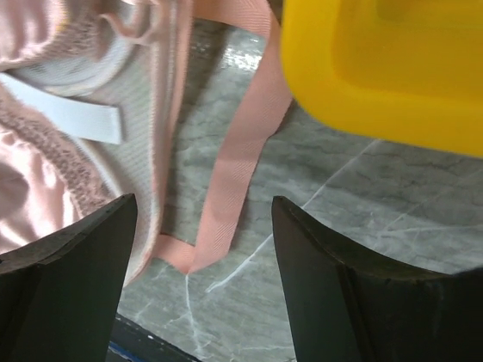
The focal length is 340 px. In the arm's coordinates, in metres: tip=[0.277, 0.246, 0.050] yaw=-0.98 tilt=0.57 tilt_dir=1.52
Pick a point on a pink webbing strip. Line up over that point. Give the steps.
Pink webbing strip: pixel (233, 164)
Where the gripper would land: (237, 163)
Gap right in the image ≈ -0.003 m
Gap up in the image ≈ -0.002 m
Image right, in the arm's axes = (cos(yaw), sin(yaw)) = (cos(-0.98), sin(-0.98)) = (0.557, -0.830)
Image up, in the arm's axes = (-sin(yaw), cos(yaw)) = (0.830, 0.557)
Move = gap right × image right + gap up × image up = -0.003 × (0.557, -0.830) + (-0.002) × (0.830, 0.557) = (-0.003, 0.001) m
New position = tip + move = (0.277, 0.246) + (-0.003, 0.001) = (0.274, 0.247) m
Length of the move = √((-0.003)² + 0.001²) = 0.003 m
Lined up before moving (within 0.02 m)? 0.003 < 0.02, so yes
